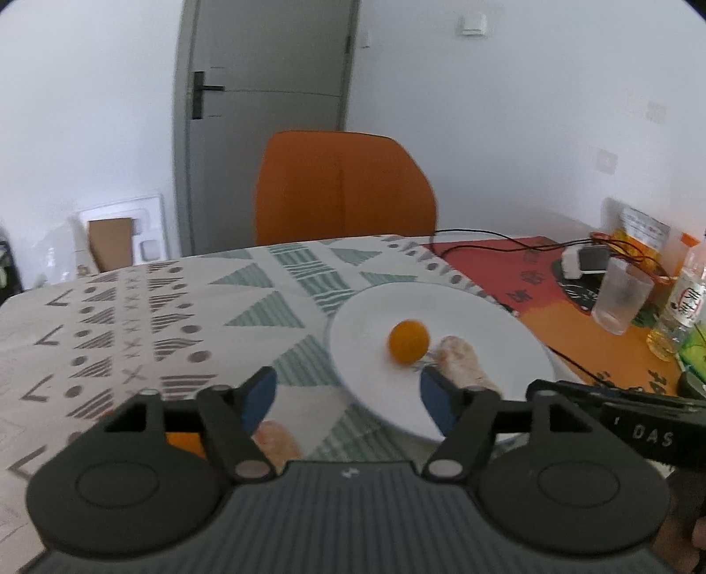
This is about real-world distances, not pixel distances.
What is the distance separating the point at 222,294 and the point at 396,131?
117.5cm

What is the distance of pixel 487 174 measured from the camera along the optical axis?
0.91m

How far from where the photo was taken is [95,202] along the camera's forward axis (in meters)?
1.15

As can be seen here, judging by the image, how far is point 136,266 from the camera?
1.263ft

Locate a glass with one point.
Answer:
(622, 293)

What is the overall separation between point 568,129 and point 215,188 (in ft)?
4.79

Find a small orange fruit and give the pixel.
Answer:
[183,441]

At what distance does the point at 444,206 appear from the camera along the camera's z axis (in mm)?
1112

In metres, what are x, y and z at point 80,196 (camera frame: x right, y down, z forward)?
(-1.264, -0.463, 1.097)

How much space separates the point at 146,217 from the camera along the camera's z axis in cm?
131.5

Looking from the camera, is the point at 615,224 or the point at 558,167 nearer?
the point at 615,224

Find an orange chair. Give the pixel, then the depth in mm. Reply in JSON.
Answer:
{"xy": [344, 185], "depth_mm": 768}

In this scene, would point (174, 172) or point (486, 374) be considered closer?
point (486, 374)

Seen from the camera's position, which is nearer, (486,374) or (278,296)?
(486,374)

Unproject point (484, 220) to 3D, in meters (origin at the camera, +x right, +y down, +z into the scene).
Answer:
(0.427, -0.236, 0.968)

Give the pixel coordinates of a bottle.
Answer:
(682, 304)

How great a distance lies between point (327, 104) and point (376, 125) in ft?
1.10

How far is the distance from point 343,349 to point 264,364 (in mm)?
70

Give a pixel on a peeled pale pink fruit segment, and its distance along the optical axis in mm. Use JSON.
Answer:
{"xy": [459, 360], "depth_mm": 272}

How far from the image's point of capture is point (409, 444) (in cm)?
22.0

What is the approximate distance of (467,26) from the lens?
0.76 metres

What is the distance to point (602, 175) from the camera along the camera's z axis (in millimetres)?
578

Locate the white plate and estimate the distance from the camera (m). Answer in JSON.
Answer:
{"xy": [494, 318], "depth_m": 0.322}
